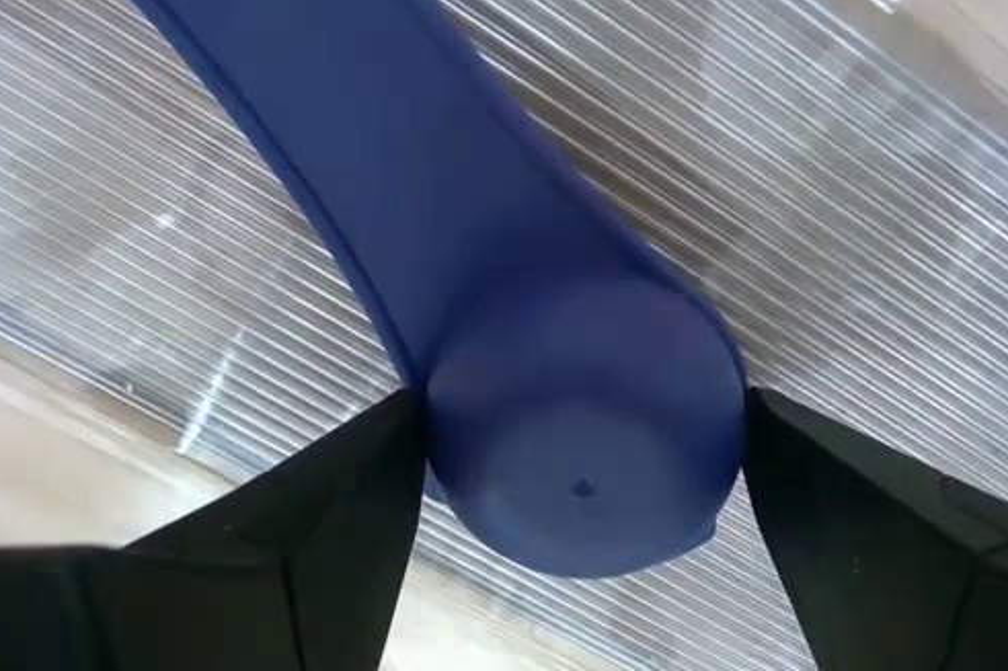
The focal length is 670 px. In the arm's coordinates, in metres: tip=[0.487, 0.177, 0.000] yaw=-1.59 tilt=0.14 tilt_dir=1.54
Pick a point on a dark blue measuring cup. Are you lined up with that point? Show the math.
Dark blue measuring cup: at (571, 446)
Where the gripper would land: (592, 418)
Error right in the picture ≈ -0.003 m
Error up in the picture ≈ 0.004 m
Picture right, in the arm's axes = (cos(yaw), sin(yaw)) = (cos(-1.59), sin(-1.59)) = (-0.019, -1.000)
Picture up, in the arm's axes = (-sin(yaw), cos(yaw)) = (1.000, -0.019)
Move = error right · picture right + error up · picture up = -0.003 · (-0.019, -1.000) + 0.004 · (1.000, -0.019) = (0.004, 0.003) m
Goal = tip + move = (0.487, 0.177) + (0.004, 0.003) = (0.491, 0.180) m
Distance to move = √(0.004² + 0.003²) = 0.005 m
Lined up (within 0.02 m)? 0.005 < 0.02, so yes
